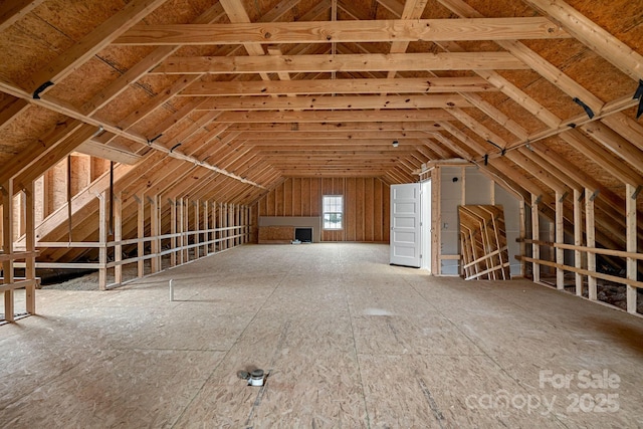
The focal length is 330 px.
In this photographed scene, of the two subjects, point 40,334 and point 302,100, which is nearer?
point 40,334

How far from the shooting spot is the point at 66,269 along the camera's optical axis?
721 centimetres

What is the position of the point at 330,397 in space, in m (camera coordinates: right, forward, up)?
(0.06, 2.23, -1.24)

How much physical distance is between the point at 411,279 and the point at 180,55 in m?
5.23

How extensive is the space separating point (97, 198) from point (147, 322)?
299 centimetres

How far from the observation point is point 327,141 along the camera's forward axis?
7.46 meters

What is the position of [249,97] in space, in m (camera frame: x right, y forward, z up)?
(-1.11, 5.07, 1.80)

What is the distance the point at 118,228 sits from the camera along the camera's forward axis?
18.9 feet

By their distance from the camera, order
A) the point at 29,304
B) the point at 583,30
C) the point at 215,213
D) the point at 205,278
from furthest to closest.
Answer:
the point at 215,213
the point at 205,278
the point at 29,304
the point at 583,30

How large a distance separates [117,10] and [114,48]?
57 cm

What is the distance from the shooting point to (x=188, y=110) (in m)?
4.91

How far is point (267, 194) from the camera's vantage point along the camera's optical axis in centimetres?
1505

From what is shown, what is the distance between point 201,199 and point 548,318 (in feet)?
27.6

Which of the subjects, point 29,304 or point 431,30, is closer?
point 431,30

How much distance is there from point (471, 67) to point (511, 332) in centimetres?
287

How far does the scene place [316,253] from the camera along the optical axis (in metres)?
10.7

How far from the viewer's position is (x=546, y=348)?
3.07 m

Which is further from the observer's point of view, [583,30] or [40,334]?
[40,334]

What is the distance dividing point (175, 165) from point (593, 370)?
21.3ft

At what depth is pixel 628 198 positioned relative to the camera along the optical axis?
4.09 m

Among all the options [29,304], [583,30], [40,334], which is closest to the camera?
[583,30]

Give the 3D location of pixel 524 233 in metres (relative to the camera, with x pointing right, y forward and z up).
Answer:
(4.07, 6.59, -0.38)

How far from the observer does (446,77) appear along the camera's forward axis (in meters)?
4.29
